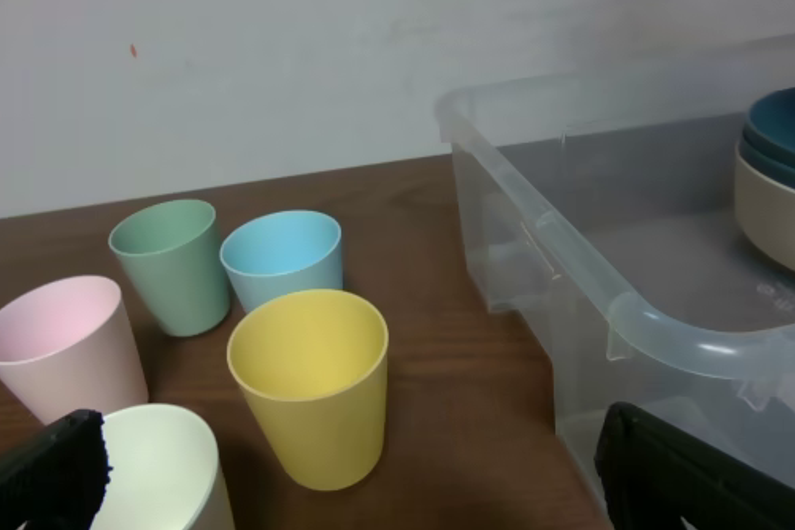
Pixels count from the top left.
Tell me the distance from the camera to the bowl at column 791, row 221.
Roughly 12 inches from the viewpoint.
Would the gripper still be short of the yellow cup at column 308, row 345 after advancing 9.7 inches in the direction it points?
No.
Sighting down the gripper, is the container at column 681, row 329 within 2 inches of that line?
No.
find the forward offset of the container at column 681, row 329 from the fingertips along the tool axis
The container at column 681, row 329 is 2 inches ahead.
so is the bowl at column 791, row 221 left of the tool tip or what
No.
right shift needed to reach the yellow cup at column 308, row 345?
No.
